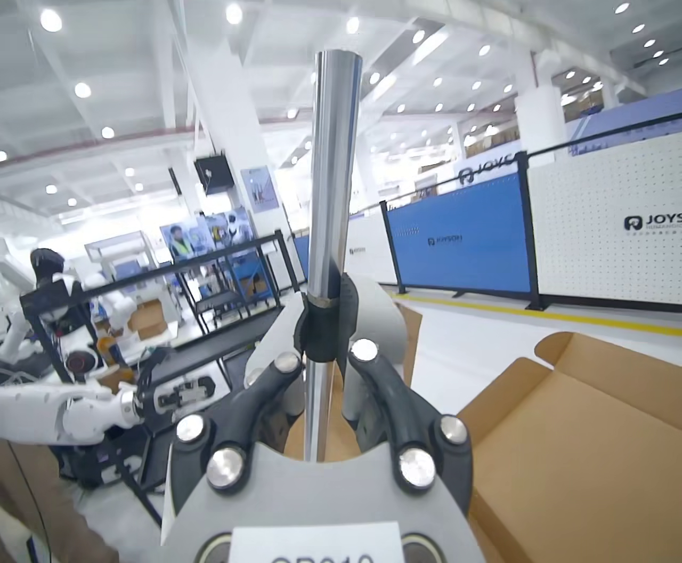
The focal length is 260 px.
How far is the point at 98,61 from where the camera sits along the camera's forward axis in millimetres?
2384

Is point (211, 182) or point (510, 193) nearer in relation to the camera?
point (510, 193)

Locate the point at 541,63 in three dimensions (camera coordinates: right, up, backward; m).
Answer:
(3.520, 3.770, -4.002)

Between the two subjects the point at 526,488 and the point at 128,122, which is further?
the point at 128,122

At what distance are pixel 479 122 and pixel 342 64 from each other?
7.77 metres

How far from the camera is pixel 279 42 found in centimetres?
305.8

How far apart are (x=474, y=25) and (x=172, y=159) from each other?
5.31 metres

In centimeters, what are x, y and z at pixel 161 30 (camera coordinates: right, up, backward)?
(-174.4, 246.2, -223.8)

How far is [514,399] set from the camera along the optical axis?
35.9 cm

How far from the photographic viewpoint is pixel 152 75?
9.395ft

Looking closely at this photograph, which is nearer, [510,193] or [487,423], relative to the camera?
[487,423]

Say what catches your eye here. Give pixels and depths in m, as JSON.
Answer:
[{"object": "shiny metal rod", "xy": [332, 159], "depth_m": 0.094}]

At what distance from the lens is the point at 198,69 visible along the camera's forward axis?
239.7cm

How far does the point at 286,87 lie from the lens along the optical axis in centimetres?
392.8

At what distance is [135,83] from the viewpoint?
289.1cm

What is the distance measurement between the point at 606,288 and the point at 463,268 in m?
0.97

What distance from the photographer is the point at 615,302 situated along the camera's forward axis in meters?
1.44

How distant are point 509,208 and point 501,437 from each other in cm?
193.2
